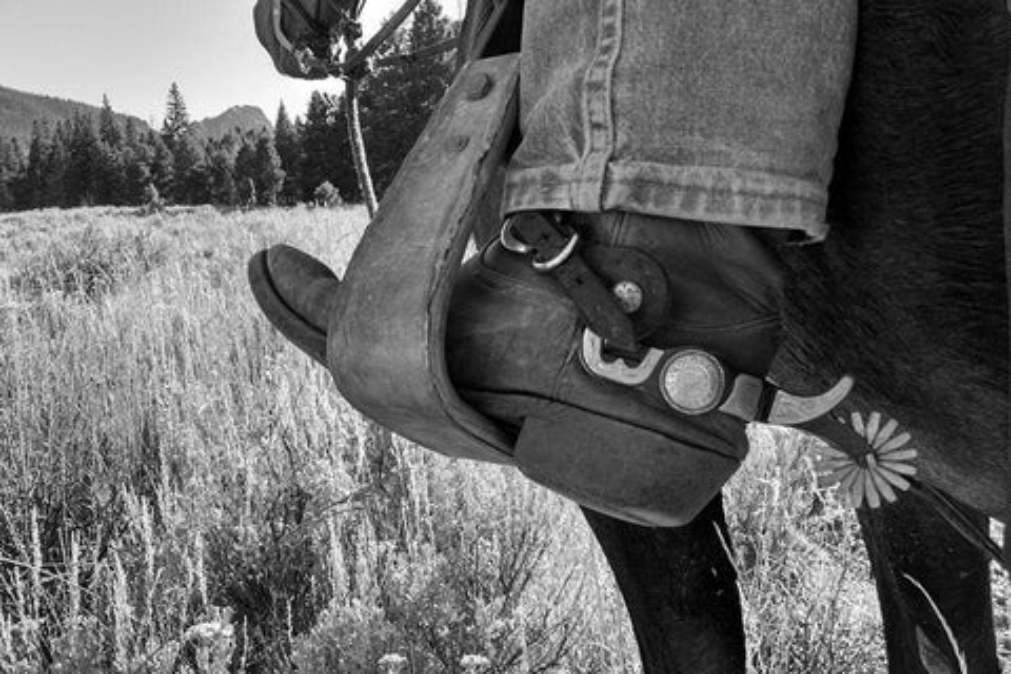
The metal buckle near (616, 365) vs the spot at (287, 38), which is nearer the lens? Tell me briefly.
Answer: The metal buckle near (616, 365), I think.
camera to the leather boot near (599, 411) distance pls
Answer in a sentence.
Answer: Its depth is about 82.8 cm.
Estimate how far the boot heel near (620, 466) lies from the spot at (590, 159) in the physical scene. Tell me briefly.
Answer: Around 18.7 cm, point to point.
Could you check if the boot heel is closer to the camera than 42 cm? Yes or no?
Answer: No.
Give me the range from the camera to the jean cuff. Tell me briefly.
Answer: Roughly 78.6 cm from the viewpoint.
